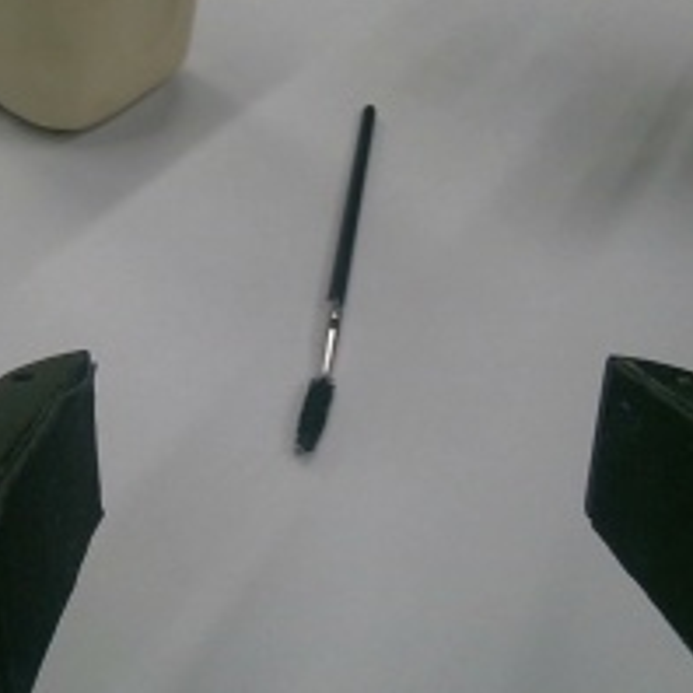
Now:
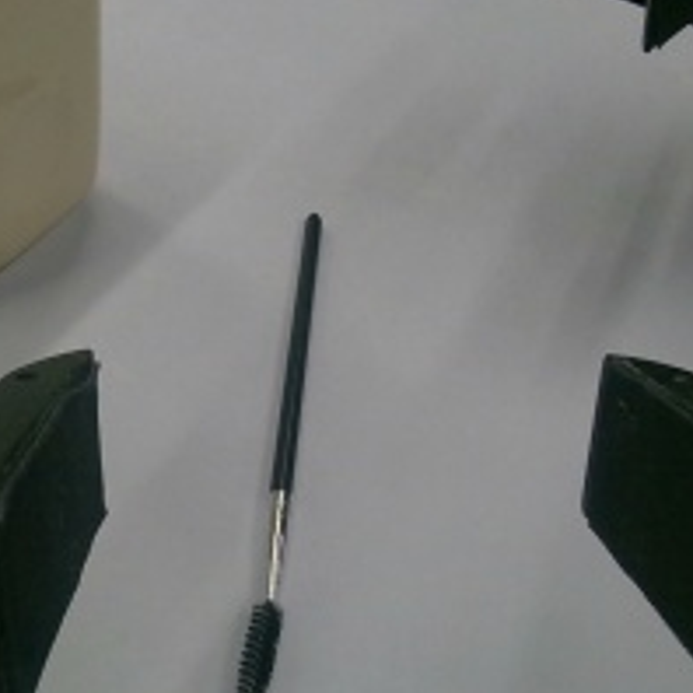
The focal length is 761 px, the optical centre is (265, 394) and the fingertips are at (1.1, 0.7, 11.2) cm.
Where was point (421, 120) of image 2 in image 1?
[466, 41]
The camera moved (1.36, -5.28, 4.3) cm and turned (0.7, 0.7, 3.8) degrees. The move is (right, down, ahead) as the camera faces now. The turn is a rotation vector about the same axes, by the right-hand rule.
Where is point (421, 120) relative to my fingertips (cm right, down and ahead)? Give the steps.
In image 1: (466, 41)
Lens distortion: small
With the camera's turn undone = (466, 41) rotated by (-0.7, -0.7, -3.8) degrees = (432, 41)
Parallax in y = 41 - 120 = -79 px
Pixels from centre = 41 - 394 = -353 px
Depth = (focal length * move down - pixels from centre * move ahead) / parallax = (761 * (-5.28) - (-353) * 4.3) / (-79) = (-4018.08 - (-1517.9)) / (-79) = -2500.18 / (-79) = 31.6 cm
Right of the camera = (x - centre x) * depth / focal length = (421 - 265) * 31.6 / 761 = 6.5 cm
Down from the camera = (y - centre y) * depth / focal length = (120 - 394) * 31.6 / 761 = -11.4 cm
Offset = (right, down, depth) - fingertips = (6.5, -11.4, 31.6) - (1.1, 0.7, 11.2) = (5.4, -12.1, 20.4) cm
Would closing now pinch that exact spot? no
